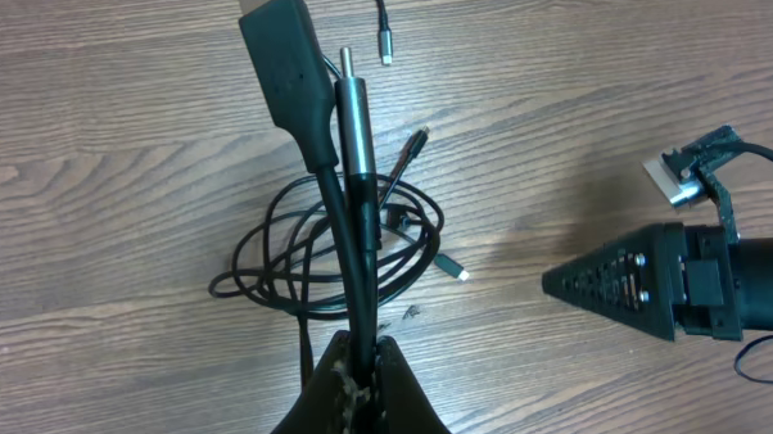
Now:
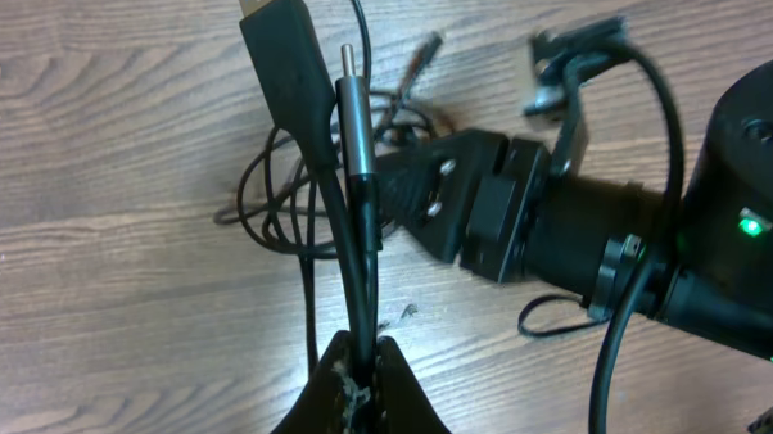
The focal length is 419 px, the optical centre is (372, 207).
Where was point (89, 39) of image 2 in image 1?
[101, 141]
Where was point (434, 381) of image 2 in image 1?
out of view
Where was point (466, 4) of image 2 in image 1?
[443, 98]
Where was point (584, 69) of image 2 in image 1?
moved
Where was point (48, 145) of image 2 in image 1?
[56, 239]
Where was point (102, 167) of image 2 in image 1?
[106, 258]
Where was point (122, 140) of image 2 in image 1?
[127, 232]
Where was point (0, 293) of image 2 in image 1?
out of view
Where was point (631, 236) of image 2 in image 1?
moved
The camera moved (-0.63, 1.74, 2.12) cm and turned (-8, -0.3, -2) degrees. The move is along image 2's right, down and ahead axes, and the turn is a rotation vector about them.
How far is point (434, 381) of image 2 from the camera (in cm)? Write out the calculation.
Same point in image 1: out of view, so can't triangulate
Estimated depth ≈ 39.5 cm
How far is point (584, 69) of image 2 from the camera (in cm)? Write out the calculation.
Same point in image 1: it moved, so can't triangulate
Estimated depth ≈ 20.6 cm
